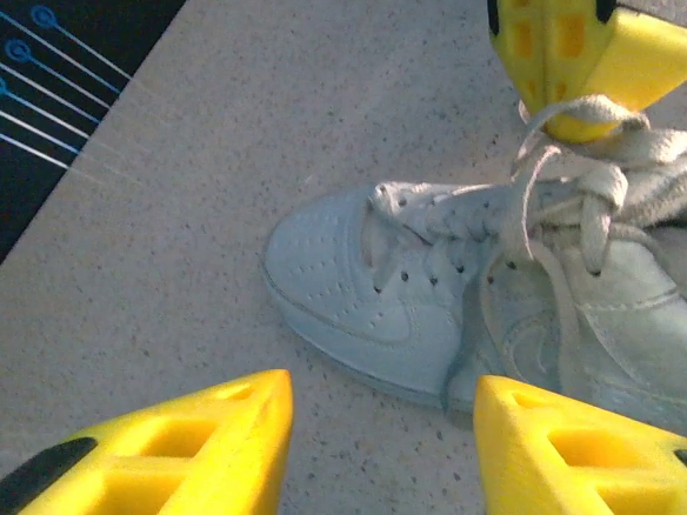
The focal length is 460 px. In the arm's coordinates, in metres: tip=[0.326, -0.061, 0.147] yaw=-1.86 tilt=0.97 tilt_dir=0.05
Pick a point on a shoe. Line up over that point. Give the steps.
Shoe: pixel (571, 286)
Spot straight below the gripper: (515, 420)
Offset right in the picture ~ 0.037 m
Offset up in the picture ~ 0.031 m
Picture right, in the arm's axes = (cos(yaw), sin(yaw)) = (cos(-1.86), sin(-1.86)) = (-0.285, -0.958)
Picture up, in the arm's axes = (-sin(yaw), cos(yaw)) = (0.958, -0.285)
Move = offset right * picture right + offset up * picture up = 0.037 * (-0.285, -0.958) + 0.031 * (0.958, -0.285) = (0.019, -0.044) m
Goal = tip + move = (0.326, -0.061) + (0.019, -0.044) = (0.345, -0.105) m
Distance to move = sqrt(0.019**2 + (-0.044)**2) = 0.048 m
Lined up to begin with (within 0.02 m)? 0.048 >= 0.02, so no
